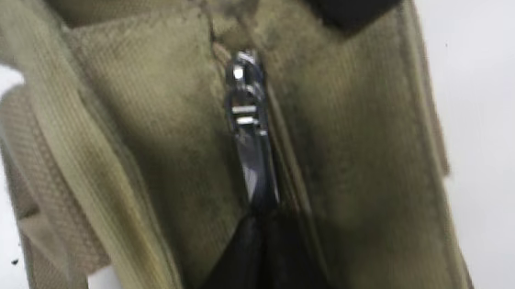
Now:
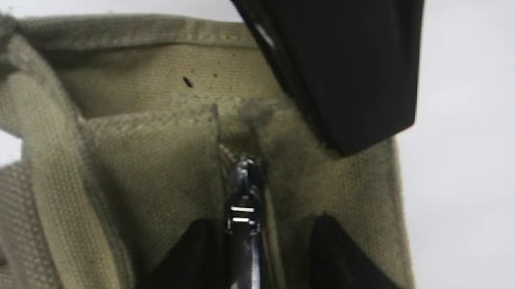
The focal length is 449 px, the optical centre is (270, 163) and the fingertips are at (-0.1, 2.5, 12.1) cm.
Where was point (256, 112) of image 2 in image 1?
out of view
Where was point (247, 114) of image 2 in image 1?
[227, 0]
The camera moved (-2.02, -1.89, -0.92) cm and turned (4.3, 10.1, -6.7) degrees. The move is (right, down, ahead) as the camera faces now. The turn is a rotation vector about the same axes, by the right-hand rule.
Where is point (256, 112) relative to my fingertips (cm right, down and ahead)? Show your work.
In image 1: out of view, so can't triangulate
Estimated depth ≈ 11.3 cm
Right of the camera = (x - centre x) × depth / focal length = (256 - 270) × 11.3 / 449 = -0.4 cm
Down from the camera = (y - centre y) × depth / focal length = (112 - 163) × 11.3 / 449 = -1.3 cm
Offset = (right, down, depth) - fingertips = (-0.4, -1.3, 11.3) - (-0.1, 2.5, 12.1) = (-0.3, -3.8, -0.8) cm
Would closing now pinch that exact spot? no
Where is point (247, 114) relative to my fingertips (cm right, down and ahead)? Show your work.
In image 1: (227, 0)
Lens distortion: small
Without the rotation = (227, 0) rotated by (-4.3, -10.1, 6.7) degrees = (165, 25)
Parallax in y = 25 - 114 = -89 px
Pixels from centre = 25 - 163 = -138 px
Depth = (focal length × move down - pixels from centre × move ahead) / parallax = (449 × (-1.89) - (-138) × (-0.92)) / (-89) = (-848.61 - 126.96) / (-89) = -975.57 / (-89) = 11.0 cm
Right of the camera = (x - centre x) × depth / focal length = (247 - 270) × 11.0 / 449 = -0.6 cm
Down from the camera = (y - centre y) × depth / focal length = (114 - 163) × 11.0 / 449 = -1.2 cm
Offset = (right, down, depth) - fingertips = (-0.6, -1.2, 11.0) - (-0.1, 2.5, 12.1) = (-0.5, -3.7, -1.1) cm
Would closing now pinch that exact spot? no
